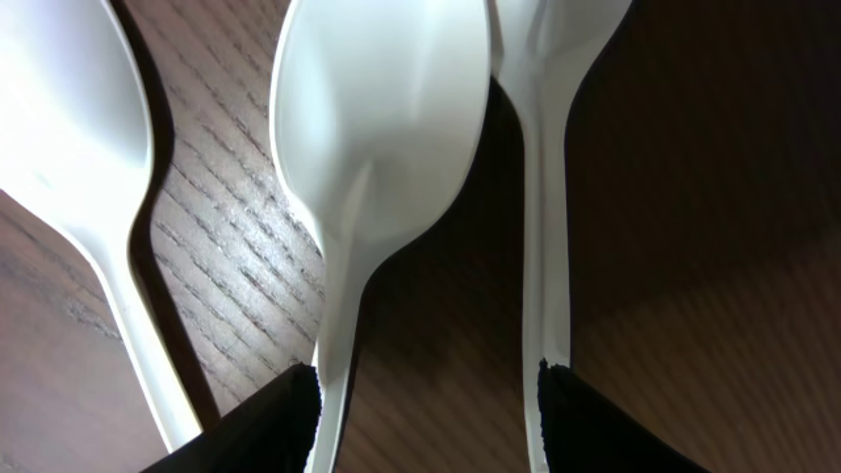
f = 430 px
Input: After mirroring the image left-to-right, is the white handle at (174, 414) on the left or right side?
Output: right
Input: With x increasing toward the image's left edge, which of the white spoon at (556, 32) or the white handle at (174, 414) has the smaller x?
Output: the white spoon
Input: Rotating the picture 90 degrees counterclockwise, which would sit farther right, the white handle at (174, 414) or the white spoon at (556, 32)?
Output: the white handle
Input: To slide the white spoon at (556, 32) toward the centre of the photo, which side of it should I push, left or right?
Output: right
